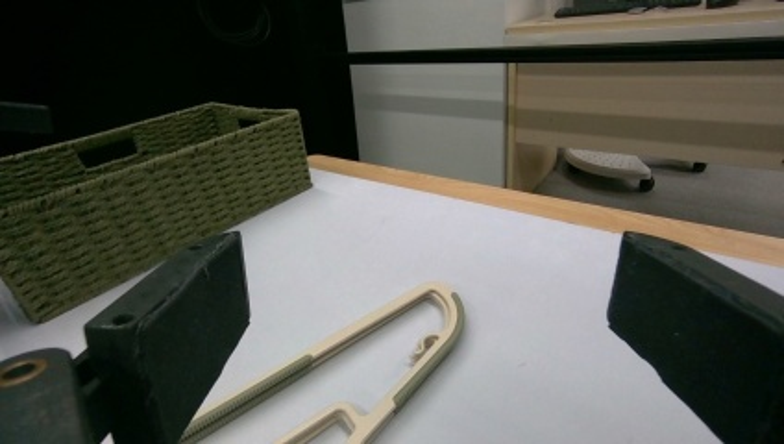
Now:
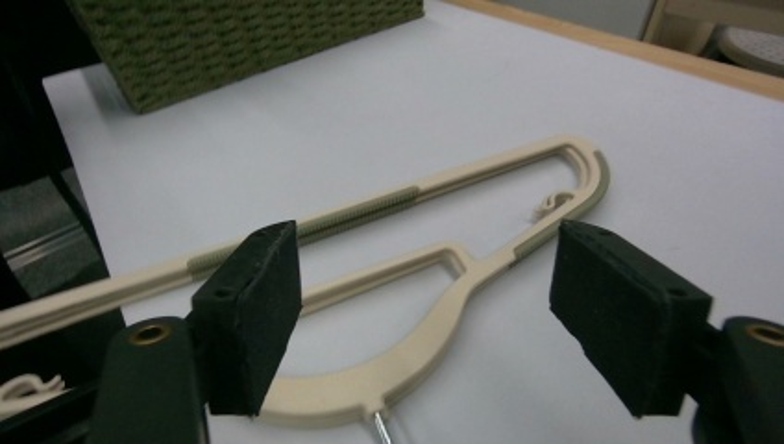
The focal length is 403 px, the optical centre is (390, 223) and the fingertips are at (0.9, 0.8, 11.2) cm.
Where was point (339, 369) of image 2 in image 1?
out of view
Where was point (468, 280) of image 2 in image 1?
[358, 436]
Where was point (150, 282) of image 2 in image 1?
out of view
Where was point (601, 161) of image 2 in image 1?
[457, 301]
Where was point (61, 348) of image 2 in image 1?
out of view
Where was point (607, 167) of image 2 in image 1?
[462, 306]
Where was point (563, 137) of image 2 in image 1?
[427, 285]
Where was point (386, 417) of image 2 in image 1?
out of view
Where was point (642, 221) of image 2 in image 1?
[494, 347]
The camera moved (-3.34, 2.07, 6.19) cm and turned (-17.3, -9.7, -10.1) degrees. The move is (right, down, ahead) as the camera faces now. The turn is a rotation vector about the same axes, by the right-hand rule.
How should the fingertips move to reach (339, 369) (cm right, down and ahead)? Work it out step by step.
Same point in image 1: out of view, so can't triangulate
Depth by eye ≈ 19.6 cm
Right of the camera = (x − centre x) × depth ÷ focal length = (339 − 390) × 19.6 ÷ 403 = -2.5 cm
Down from the camera = (y − centre y) × depth ÷ focal length = (369 − 223) × 19.6 ÷ 403 = 7.1 cm
From the fingertips = (right, down, depth) − fingertips = (-2.5, 7.1, 19.6) − (0.9, 0.8, 11.2) = (-3.4, 6.3, 8.4) cm
Is that point where the fingertips would close? no
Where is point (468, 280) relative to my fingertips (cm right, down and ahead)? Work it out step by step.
Same point in image 1: (358, 436)
Lens distortion: small
Without the rotation = (358, 436) rotated by (17.3, 9.7, 10.1) degrees = (403, 296)
Parallax in x = 403 − 468 = -65 px
Pixels from centre = 403 − 390 = 13 px
Depth = (focal length × move right − pixels from centre × move ahead) ÷ parallax = (403 × (-3.34) − 13 × 6.19) ÷ (-65) = (-1346.02 − 80.47) ÷ (-65) = -1426.49 ÷ (-65) = 21.9 cm
Right of the camera = (x − centre x) × depth ÷ focal length = (468 − 390) × 21.9 ÷ 403 = 4.2 cm
Down from the camera = (y − centre y) × depth ÷ focal length = (280 − 223) × 21.9 ÷ 403 = 3.1 cm
From the fingertips = (right, down, depth) − fingertips = (4.2, 3.1, 21.9) − (0.9, 0.8, 11.2) = (3.3, 2.3, 10.7) cm
Is that point where the fingertips would close? no
